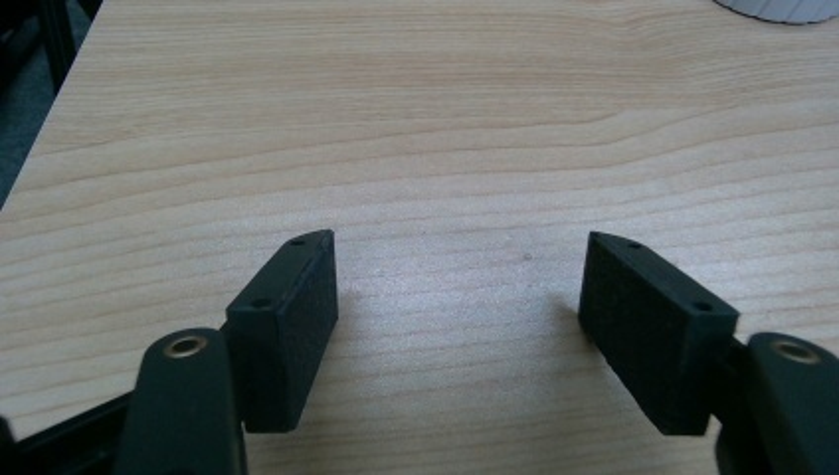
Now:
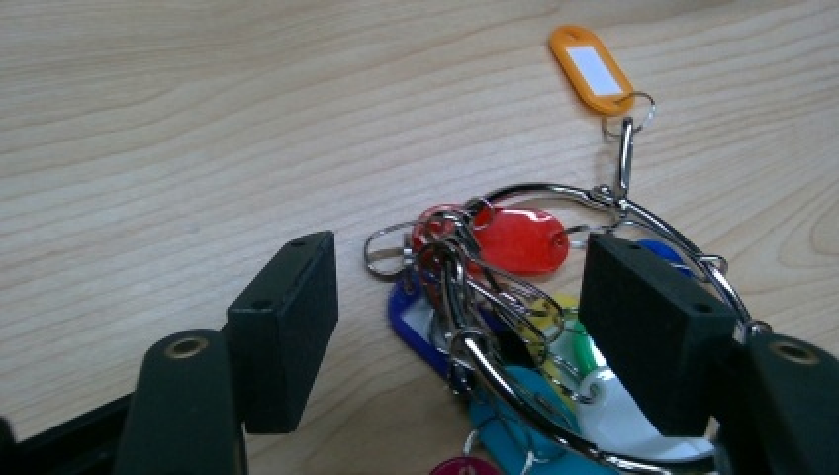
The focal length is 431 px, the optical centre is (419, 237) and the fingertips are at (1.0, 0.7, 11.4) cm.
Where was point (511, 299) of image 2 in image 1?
out of view
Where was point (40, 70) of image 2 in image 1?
[489, 78]
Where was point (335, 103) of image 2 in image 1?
[796, 157]
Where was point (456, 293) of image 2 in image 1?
out of view
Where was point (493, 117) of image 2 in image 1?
out of view
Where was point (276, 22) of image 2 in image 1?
[706, 63]
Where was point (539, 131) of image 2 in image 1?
out of view
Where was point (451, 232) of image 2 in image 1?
out of view
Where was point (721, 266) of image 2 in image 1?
out of view
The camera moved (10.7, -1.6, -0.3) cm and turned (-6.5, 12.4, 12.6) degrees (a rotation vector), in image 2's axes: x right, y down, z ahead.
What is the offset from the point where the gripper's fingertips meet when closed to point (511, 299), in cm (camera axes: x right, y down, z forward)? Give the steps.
In image 1: out of view, so can't triangulate
Depth ≈ 12.2 cm
Right of the camera = (x - centre x) * depth / focal length = (511 - 419) * 12.2 / 431 = 2.6 cm
Down from the camera = (y - centre y) * depth / focal length = (299 - 237) * 12.2 / 431 = 1.8 cm
Offset = (right, down, depth) - fingertips = (2.6, 1.8, 12.2) - (1.0, 0.7, 11.4) = (1.6, 1.1, 0.8) cm
Between the fingers? maybe
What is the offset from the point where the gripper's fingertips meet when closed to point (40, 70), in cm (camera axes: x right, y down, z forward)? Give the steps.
In image 1: (489, 78)
Lens distortion: small
With the camera's turn undone = (489, 78) rotated by (6.5, -12.4, -12.6) degrees = (353, 19)
Shift in x = 353 - 40 = 313 px
Pixels from centre = 353 - 419 = -66 px
Depth = (focal length * move right - pixels from centre * move ahead) / shift = (431 * 10.7 - (-66) * (-0.3)) / 313 = (4611.7 - 19.8) / 313 = 4591.9 / 313 = 14.7 cm
Right of the camera ≈ -13.1 cm
Down from the camera ≈ -5.8 cm
Offset = (right, down, depth) - fingertips = (-13.1, -5.8, 14.7) - (1.0, 0.7, 11.4) = (-14.1, -6.5, 3.3) cm
Between the fingers? no
